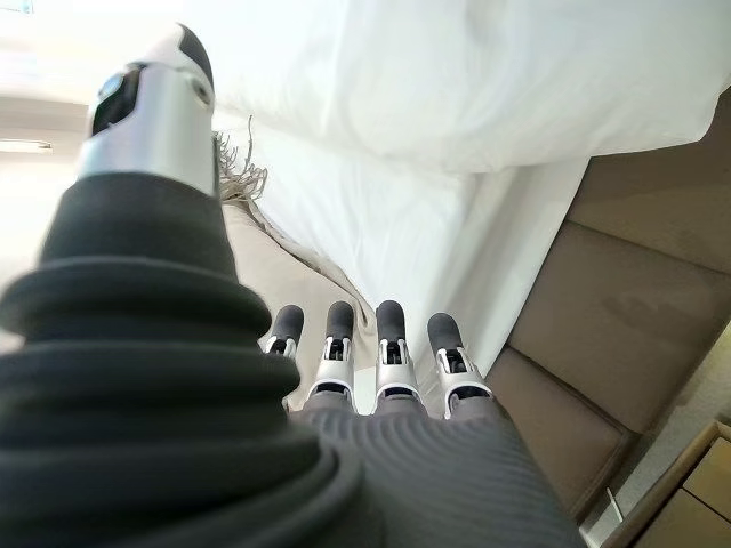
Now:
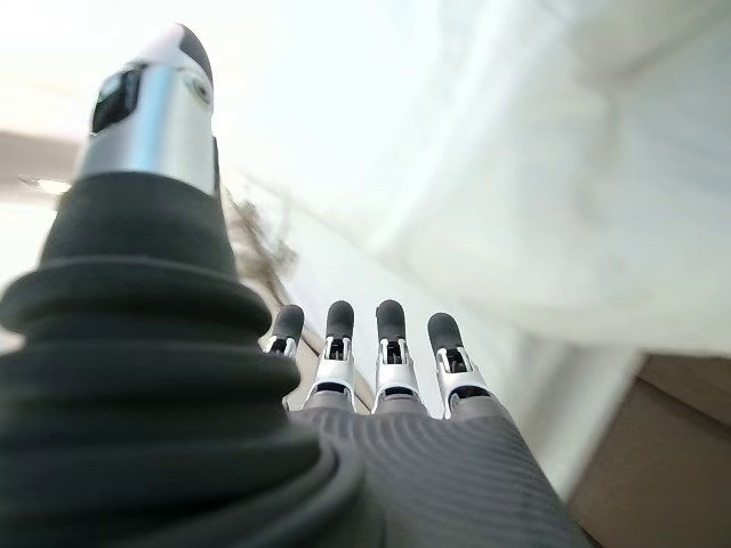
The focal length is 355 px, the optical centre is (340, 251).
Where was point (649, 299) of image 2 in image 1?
[553, 113]
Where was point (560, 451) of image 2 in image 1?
[508, 298]
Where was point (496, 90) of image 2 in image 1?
out of view
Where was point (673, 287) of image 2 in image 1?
[571, 96]
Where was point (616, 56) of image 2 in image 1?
out of view
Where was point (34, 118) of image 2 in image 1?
out of view
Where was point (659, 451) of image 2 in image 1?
[589, 281]
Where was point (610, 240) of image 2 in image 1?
[517, 59]
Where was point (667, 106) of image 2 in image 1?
out of view
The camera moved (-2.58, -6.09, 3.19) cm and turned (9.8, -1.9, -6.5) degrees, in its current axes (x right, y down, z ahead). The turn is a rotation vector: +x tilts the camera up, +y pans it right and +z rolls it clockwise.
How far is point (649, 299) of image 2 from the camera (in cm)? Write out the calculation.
In image 1: (553, 113)
Lens distortion: too large to triangulate
Estimated depth ≈ 21.7 cm
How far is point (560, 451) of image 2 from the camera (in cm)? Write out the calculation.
In image 1: (508, 298)
Lens distortion: too large to triangulate
Estimated depth ≈ 41.7 cm
